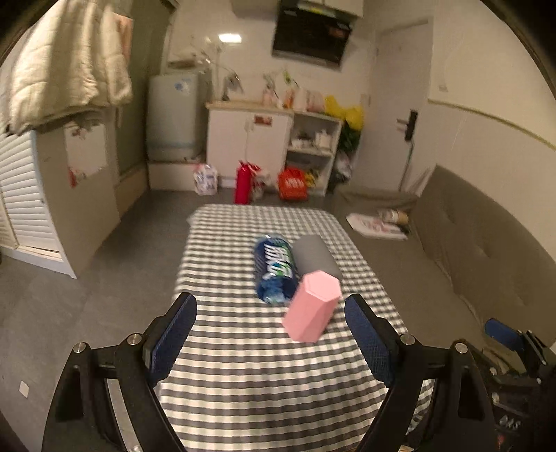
Input: In this image, is the spot at x=157, y=146 over 4 metres away from the camera?
A. Yes
B. No
Output: B. No
Input: Please determine how far apart the spot at x=452, y=225 and the spot at x=143, y=199 are.
A. 2.21 metres
B. 4.83 metres
Output: A. 2.21 metres
Input: Distance of the spot at x=243, y=103 from the lens?
A. 1.64 metres
B. 3.37 metres
C. 0.80 metres
Output: A. 1.64 metres
Input: How far from the camera would you say the spot at x=309, y=175 is?
A. 3.03 metres
B. 1.41 metres
C. 2.06 metres
D. 0.96 metres
Output: C. 2.06 metres
